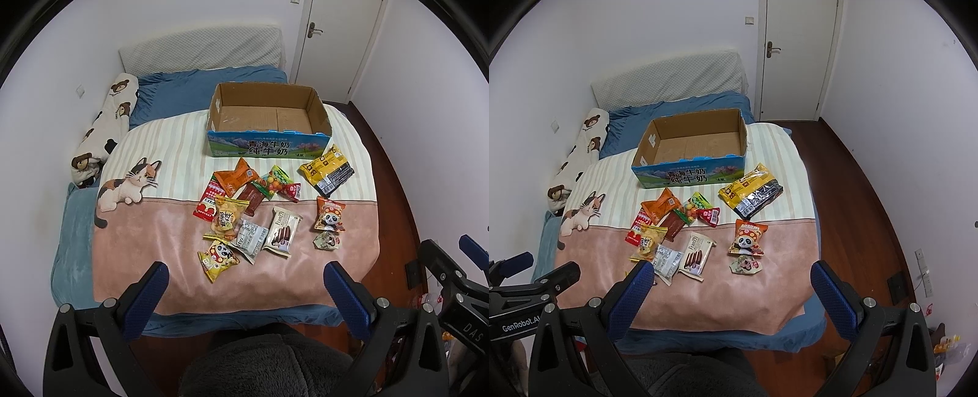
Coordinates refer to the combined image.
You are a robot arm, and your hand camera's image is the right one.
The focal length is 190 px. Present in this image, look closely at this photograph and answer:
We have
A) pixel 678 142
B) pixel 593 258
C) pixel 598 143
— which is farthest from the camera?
pixel 598 143

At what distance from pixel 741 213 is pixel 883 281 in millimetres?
1522

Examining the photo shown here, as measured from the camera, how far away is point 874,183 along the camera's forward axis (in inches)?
60.04

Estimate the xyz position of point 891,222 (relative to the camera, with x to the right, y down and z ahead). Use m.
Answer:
(1.531, 0.142, 1.331)

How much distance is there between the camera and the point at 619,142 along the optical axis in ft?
4.225

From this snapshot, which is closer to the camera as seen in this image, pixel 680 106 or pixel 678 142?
pixel 678 142

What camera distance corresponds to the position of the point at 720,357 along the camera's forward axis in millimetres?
539

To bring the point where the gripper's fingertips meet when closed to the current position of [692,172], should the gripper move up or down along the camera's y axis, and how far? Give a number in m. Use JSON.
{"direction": "up", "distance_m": 0.140}

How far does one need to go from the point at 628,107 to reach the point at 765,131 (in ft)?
5.340

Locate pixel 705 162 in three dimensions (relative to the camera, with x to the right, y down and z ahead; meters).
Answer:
(-0.075, -0.123, 0.503)

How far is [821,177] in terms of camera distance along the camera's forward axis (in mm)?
1675

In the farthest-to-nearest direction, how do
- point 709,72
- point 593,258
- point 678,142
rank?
point 709,72 > point 678,142 > point 593,258

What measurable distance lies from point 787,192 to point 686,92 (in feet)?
5.460

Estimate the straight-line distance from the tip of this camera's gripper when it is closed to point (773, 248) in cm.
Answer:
38.2

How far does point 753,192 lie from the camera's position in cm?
53.0

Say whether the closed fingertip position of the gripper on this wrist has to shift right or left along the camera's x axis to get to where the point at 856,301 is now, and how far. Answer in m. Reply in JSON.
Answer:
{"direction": "right", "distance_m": 0.061}

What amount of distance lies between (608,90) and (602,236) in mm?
1779

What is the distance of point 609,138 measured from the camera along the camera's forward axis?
1325mm

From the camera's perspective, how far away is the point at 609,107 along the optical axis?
1486mm

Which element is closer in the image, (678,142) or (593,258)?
(593,258)

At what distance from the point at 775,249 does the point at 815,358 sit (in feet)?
3.556

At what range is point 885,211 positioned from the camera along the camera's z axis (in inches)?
55.46

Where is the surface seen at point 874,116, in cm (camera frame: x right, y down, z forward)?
(136.0, -87.8, 126.7)

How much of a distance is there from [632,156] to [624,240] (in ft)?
1.135

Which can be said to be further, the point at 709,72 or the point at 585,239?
the point at 709,72

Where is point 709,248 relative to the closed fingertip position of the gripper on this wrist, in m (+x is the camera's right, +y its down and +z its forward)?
(-0.062, 0.071, 0.348)

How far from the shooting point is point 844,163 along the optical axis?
1.786 metres
